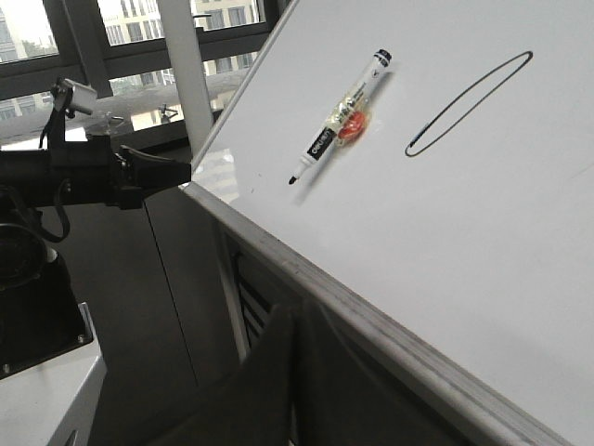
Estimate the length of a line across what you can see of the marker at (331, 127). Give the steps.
True size ≈ 13.9 cm
Opposite edges: (290, 184), (388, 52)
Size in the image = √((388 − 290)² + (184 − 52)²) = 164 px
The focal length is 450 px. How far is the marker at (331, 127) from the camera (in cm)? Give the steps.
Depth = focal length × true size ÷ size in the image = 450 × 13.9 ÷ 164 = 38.1 cm
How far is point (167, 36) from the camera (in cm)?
55.2
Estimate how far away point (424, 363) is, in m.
0.255
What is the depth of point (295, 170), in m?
0.398
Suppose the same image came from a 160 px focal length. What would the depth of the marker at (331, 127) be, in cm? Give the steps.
Depth = focal length × true size ÷ size in the image = 160 × 13.9 ÷ 164 = 13.6 cm
